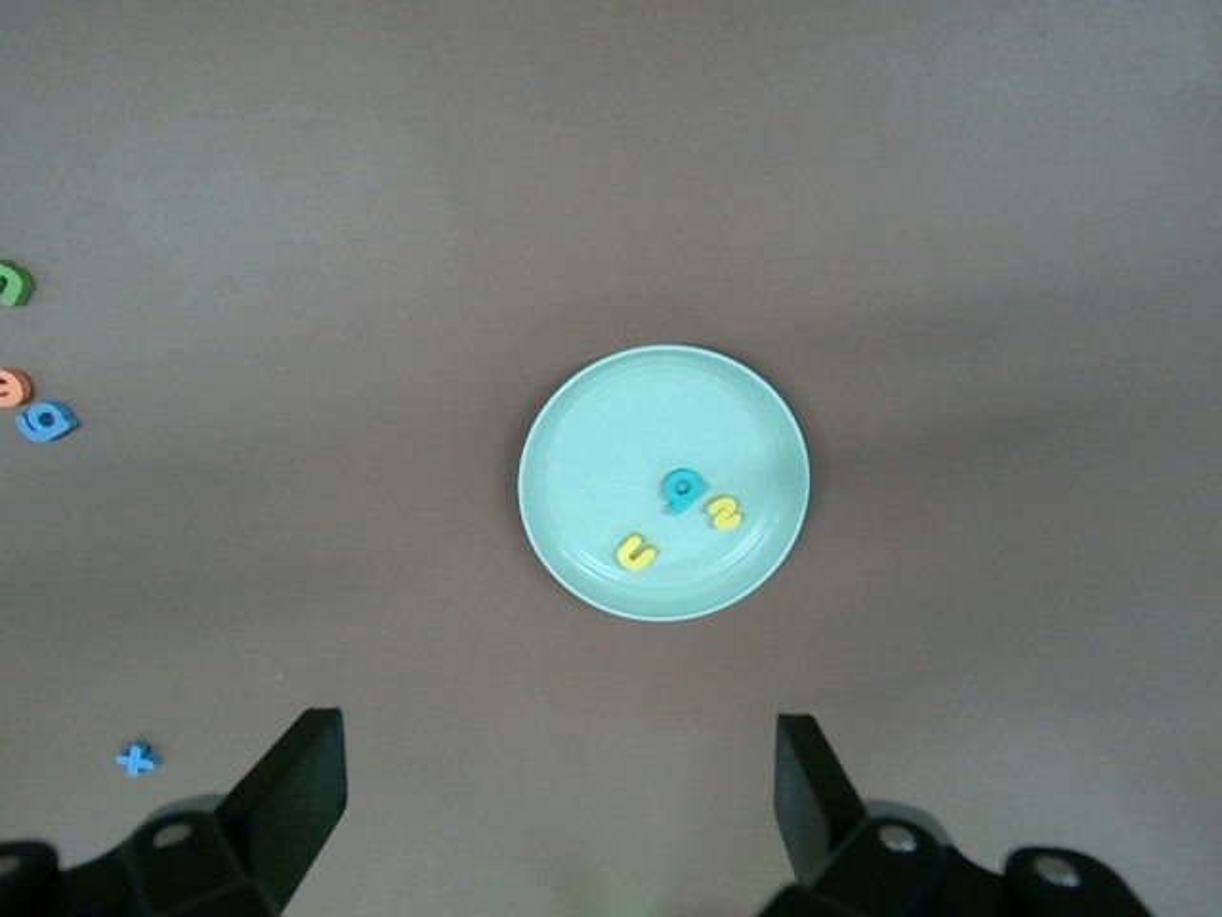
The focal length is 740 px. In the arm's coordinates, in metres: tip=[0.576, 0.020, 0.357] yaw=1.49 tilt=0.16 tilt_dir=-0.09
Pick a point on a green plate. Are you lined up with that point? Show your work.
Green plate: pixel (592, 447)
Spot straight below the gripper: (594, 409)
Error right in the image ≈ -0.002 m
Error up in the image ≈ -0.028 m
Image right, in the arm's axes = (cos(yaw), sin(yaw)) = (cos(1.49), sin(1.49)) = (0.081, 0.997)
Image up, in the arm's axes = (-sin(yaw), cos(yaw)) = (-0.997, 0.081)
Move = error right · image right + error up · image up = -0.002 · (0.081, 0.997) + (-0.028) · (-0.997, 0.081) = (0.028, -0.004) m
Target = tip + move = (0.576, 0.020) + (0.028, -0.004) = (0.604, 0.016) m
Distance to move = √(0.028² + (-0.004)²) = 0.028 m
Lined up (within 0.02 m)? 0.028 ≥ 0.02, so no
